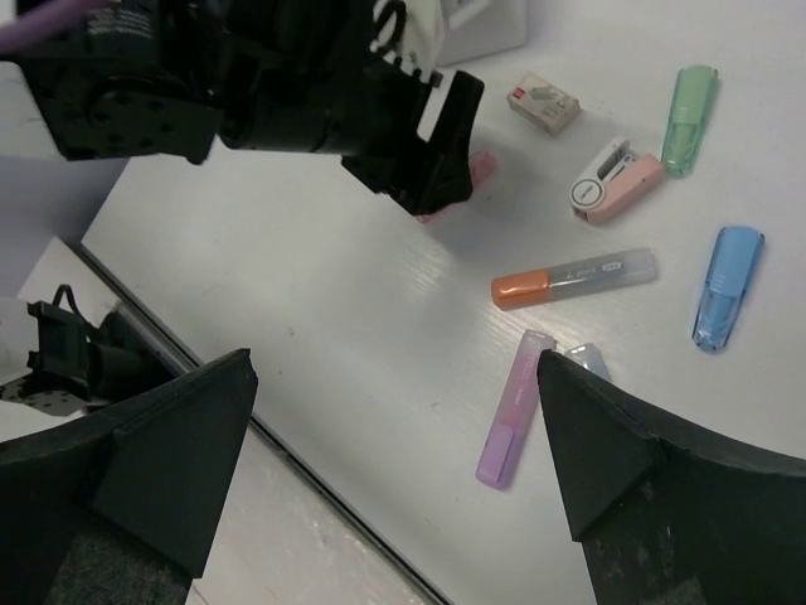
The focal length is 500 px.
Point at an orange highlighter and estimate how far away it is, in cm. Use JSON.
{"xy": [631, 267], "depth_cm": 35.0}
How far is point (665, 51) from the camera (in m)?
0.389
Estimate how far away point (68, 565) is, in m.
0.071
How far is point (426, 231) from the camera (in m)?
0.440
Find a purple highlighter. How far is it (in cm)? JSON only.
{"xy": [522, 396], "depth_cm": 35.8}
